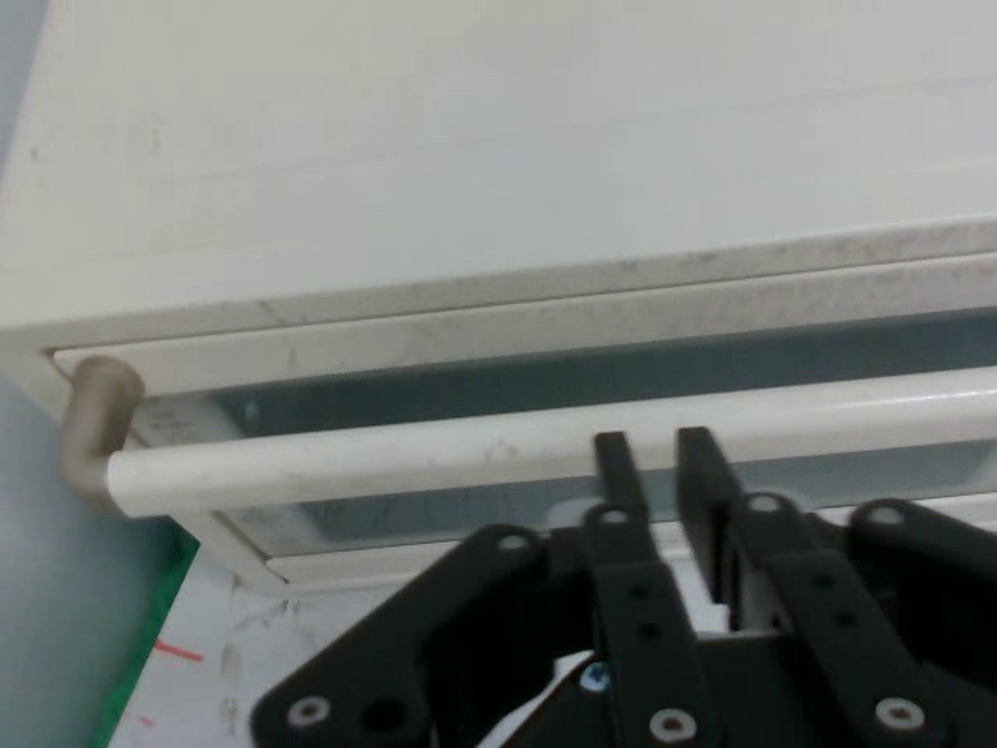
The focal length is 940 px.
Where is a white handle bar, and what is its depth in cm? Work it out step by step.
Location: (360, 466)
Endpoints: (548, 410), (554, 479)
Size in pixels = √((554 - 548)² + (479 - 410)²) = 69 px
Real size ≈ 2.1 cm
Distance from the camera = focal length · real size / size in pixels = 940 · 2.1 / 69 = 28.6 cm
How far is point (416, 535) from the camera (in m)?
0.546
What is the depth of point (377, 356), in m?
0.311
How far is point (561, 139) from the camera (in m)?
0.300
